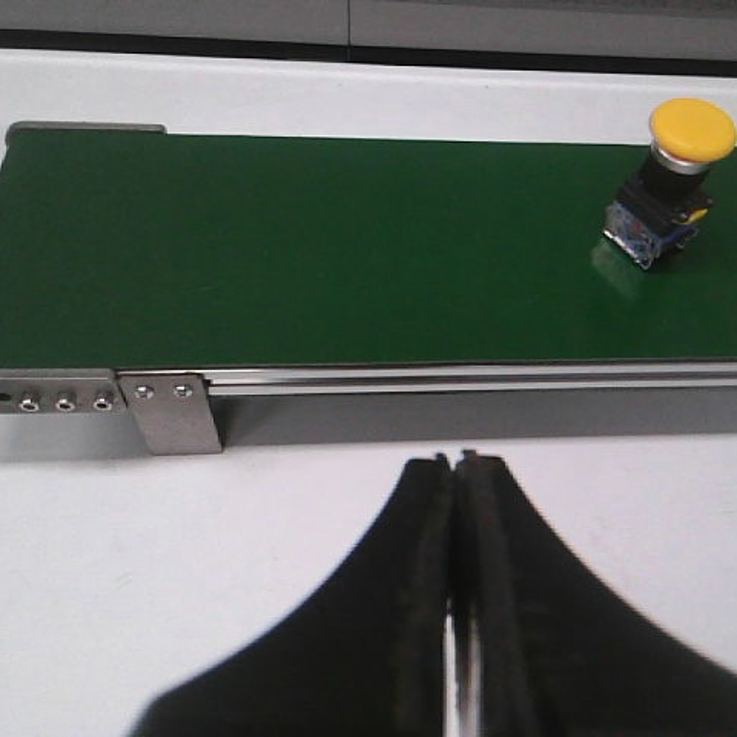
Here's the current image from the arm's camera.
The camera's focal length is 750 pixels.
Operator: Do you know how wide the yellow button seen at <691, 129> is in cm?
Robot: Roughly 3.6 centimeters
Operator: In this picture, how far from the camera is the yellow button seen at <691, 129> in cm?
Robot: Roughly 32.0 centimeters
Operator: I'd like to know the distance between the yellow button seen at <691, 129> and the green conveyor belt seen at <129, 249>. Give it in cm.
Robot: Roughly 25.6 centimeters
